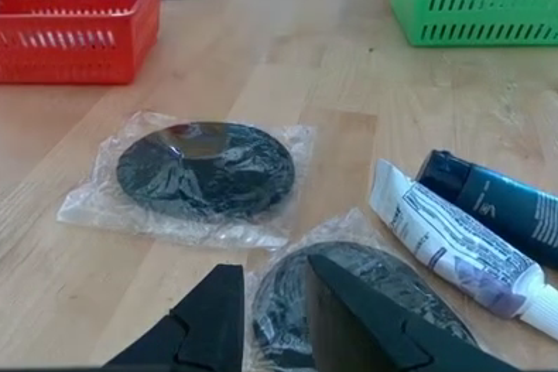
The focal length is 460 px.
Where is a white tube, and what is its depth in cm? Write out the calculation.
Position in the image: (473, 259)
Edge pixels: (455, 283), (490, 232)
Size in the image = sqrt((490 - 455)**2 + (283 - 232)**2) = 62 px
Real size ~ 2.6 cm
Distance = focal length * real size / size in the image = 460 * 2.6 / 62 = 19.3 cm
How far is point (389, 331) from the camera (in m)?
0.069
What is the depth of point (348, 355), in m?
0.077
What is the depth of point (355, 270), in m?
0.198
